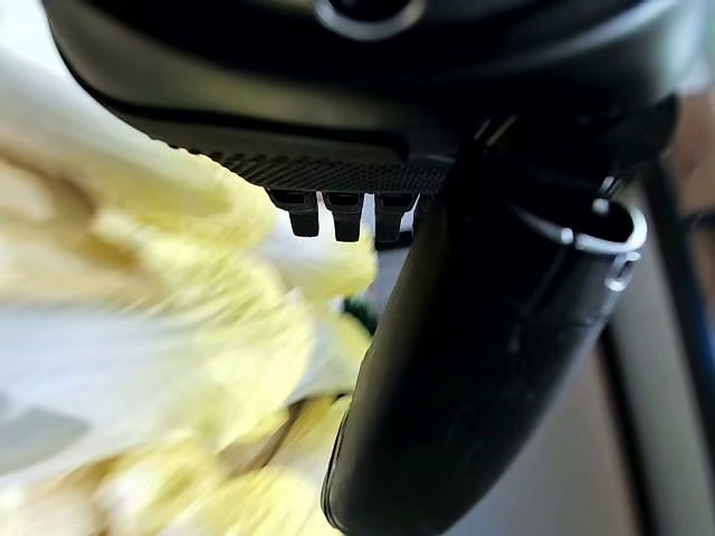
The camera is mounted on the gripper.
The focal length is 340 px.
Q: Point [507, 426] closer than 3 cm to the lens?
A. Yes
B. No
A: B
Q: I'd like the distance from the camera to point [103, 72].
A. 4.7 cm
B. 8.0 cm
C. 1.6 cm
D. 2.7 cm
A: A
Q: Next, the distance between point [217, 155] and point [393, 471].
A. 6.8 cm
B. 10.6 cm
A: A
